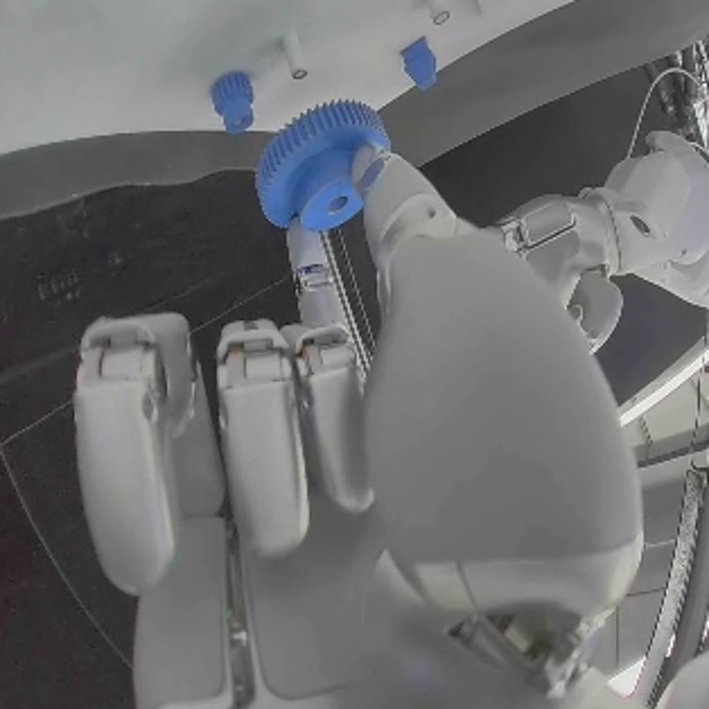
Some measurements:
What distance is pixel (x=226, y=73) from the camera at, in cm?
Roughly 11.8 cm from the viewpoint.

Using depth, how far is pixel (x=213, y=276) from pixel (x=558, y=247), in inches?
I get 25.5 in.

